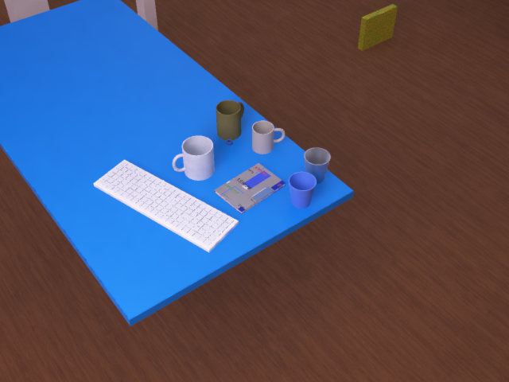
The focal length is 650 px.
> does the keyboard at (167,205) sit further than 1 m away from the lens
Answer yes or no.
yes
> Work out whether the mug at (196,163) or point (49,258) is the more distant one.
Point (49,258), by depth.
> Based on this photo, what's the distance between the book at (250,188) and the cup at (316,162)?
Roughly 0.22 m.
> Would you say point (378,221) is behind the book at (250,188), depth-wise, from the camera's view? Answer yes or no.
yes
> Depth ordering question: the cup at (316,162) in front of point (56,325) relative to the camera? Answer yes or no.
yes
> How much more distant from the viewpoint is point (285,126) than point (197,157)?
Close to 1.57 m.
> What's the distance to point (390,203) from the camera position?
About 3.02 m.
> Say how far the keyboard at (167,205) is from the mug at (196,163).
My estimate is 0.15 m.
